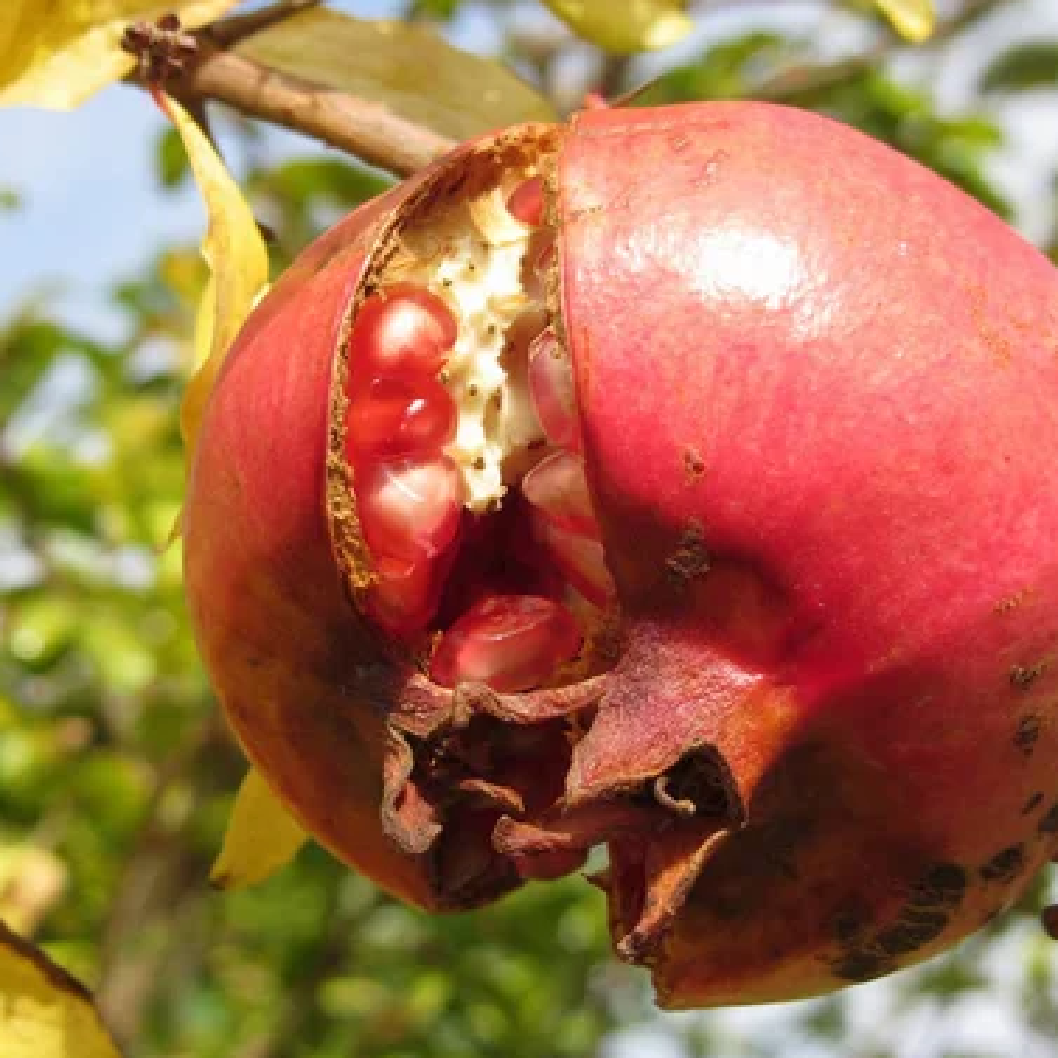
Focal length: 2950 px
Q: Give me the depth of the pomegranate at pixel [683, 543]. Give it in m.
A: Approximately 0.227 m.
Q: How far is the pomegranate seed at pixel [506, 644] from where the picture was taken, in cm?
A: Estimated at 24.4 cm.
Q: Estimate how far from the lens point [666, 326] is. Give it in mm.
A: Point [666, 326] sits about 228 mm away.
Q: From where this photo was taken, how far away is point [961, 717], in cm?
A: About 22.9 cm.
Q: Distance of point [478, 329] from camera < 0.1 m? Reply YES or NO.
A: NO
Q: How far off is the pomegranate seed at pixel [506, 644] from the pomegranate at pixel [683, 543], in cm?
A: Just about 2.3 cm.
